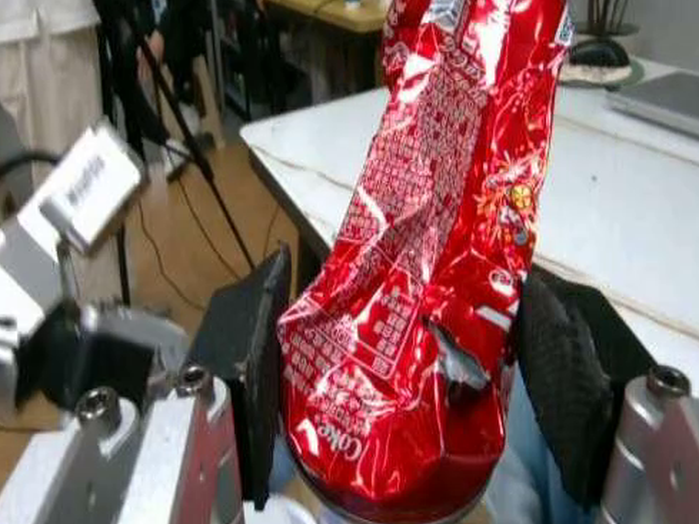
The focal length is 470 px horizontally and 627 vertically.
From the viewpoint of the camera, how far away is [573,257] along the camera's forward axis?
17.79 inches

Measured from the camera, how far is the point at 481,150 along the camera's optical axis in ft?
0.396

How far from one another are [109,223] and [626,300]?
15.89 inches

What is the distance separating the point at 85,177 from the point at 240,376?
0.167 m

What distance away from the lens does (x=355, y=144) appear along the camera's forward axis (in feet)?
2.274

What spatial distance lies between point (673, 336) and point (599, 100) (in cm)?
48.8

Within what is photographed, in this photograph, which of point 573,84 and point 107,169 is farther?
point 573,84

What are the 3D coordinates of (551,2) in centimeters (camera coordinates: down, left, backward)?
(-5.4, -5.6, -12.8)

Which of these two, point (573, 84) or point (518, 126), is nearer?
point (518, 126)

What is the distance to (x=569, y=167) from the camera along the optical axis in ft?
1.943

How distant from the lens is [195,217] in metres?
2.130

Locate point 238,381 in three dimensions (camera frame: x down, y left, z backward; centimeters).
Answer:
(1.8, 2.2, -9.0)

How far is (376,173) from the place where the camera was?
124mm

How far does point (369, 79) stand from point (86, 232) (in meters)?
1.450

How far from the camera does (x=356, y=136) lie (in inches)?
28.25

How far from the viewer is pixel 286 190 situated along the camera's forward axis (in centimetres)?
60.0

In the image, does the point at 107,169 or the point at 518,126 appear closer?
the point at 518,126

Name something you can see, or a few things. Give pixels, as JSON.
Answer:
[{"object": "red snack wrapper", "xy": [440, 232]}]
